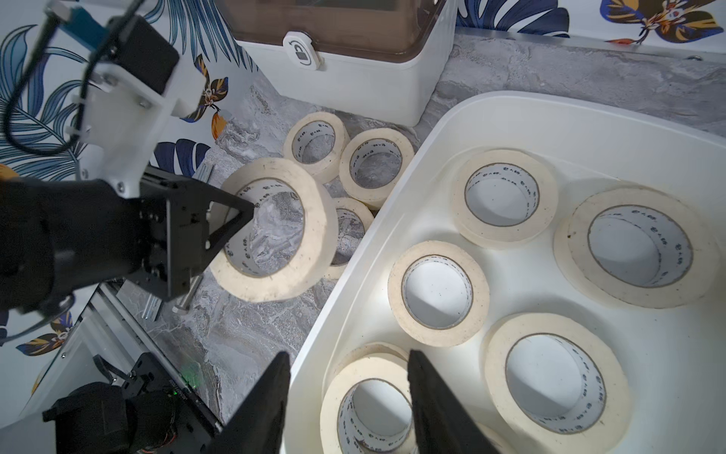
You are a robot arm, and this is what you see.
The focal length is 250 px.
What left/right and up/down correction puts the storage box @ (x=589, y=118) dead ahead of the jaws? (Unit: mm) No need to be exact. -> right: 253, up: 59
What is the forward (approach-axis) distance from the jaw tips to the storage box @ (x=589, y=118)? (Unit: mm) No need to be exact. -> 229
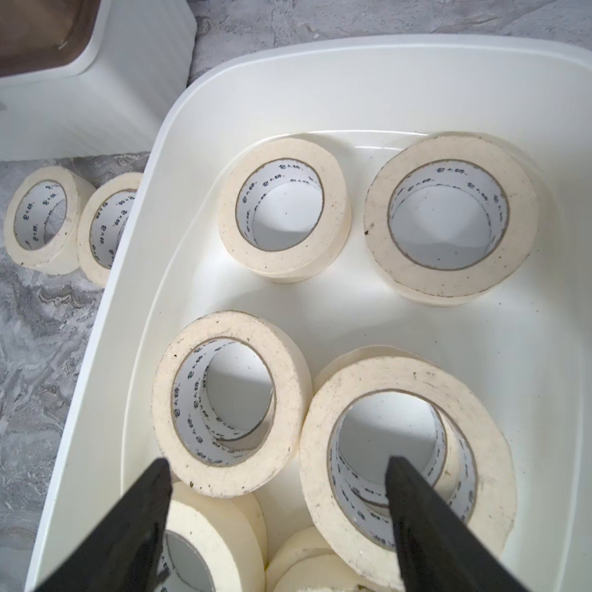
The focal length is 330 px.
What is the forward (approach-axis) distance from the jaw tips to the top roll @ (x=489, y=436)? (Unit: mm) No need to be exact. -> 66
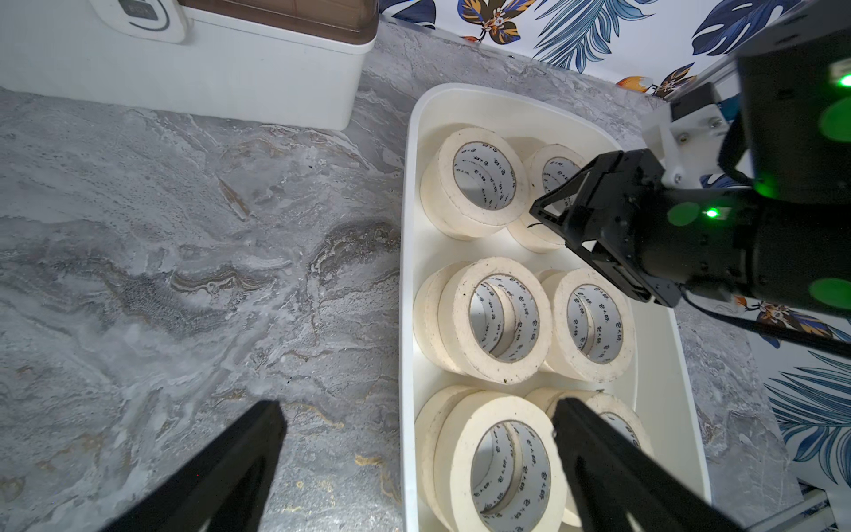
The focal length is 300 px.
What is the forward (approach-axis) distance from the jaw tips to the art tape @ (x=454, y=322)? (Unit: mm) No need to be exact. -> 154
